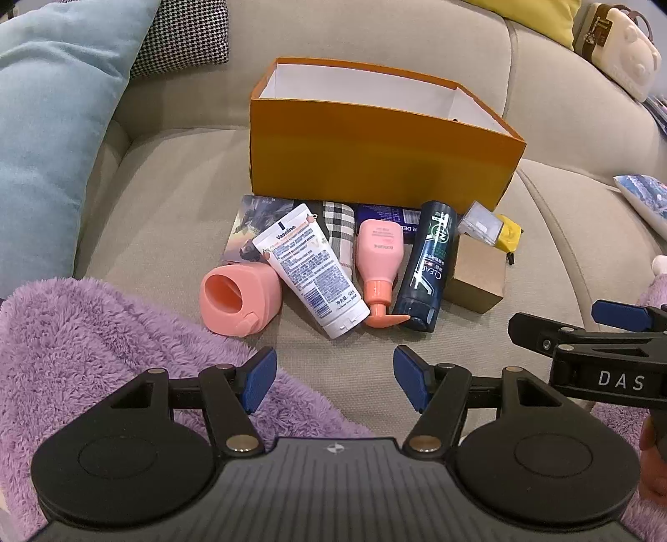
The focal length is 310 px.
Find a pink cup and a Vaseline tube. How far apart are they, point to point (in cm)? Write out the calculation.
Pink cup: pixel (239, 296), depth: about 22.2 cm
Vaseline tube: pixel (295, 245), depth: about 26.8 cm
Difference in the image plane: about 5.5 cm
Depth difference = 26.8 - 22.2 = 4.6 cm
Straight-line distance = sqrt(difference in the image plane^2 + depth difference^2) = sqrt(5.5^2 + 4.6^2) = 7.2 cm
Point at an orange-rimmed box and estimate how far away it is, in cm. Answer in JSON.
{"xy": [339, 130], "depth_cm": 25.5}
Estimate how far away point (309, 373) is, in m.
0.26
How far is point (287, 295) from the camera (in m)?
0.30
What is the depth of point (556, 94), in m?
0.44
